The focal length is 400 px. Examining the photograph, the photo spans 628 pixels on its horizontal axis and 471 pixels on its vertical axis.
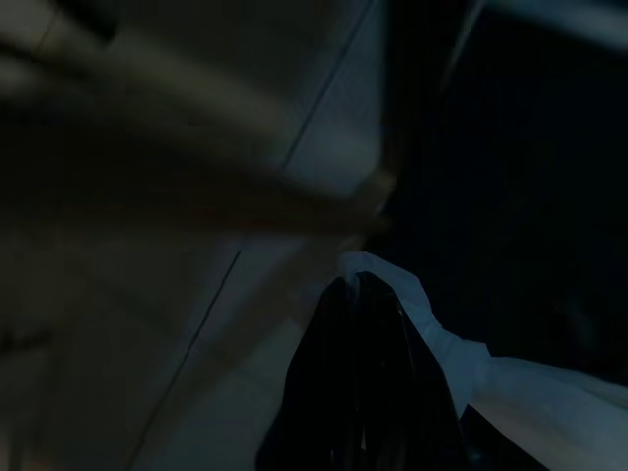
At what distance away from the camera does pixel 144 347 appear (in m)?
0.770

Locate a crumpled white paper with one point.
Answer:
[432,335]

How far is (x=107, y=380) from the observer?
2.558 ft

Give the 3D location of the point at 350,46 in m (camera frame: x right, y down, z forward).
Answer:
(0.060, -0.350, 0.727)

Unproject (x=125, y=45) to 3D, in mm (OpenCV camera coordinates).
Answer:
(-406, -403, 829)

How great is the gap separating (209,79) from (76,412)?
71.8 cm

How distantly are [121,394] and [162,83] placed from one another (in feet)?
2.067

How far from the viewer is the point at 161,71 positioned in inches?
32.20

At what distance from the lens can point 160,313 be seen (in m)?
0.766

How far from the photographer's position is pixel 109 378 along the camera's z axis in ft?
2.557

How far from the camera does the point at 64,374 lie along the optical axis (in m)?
0.793

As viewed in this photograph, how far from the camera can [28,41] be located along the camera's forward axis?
86.2cm

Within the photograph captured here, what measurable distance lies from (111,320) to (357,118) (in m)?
0.614

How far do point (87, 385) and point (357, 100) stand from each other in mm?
756

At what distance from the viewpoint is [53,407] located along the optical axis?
31.18 inches
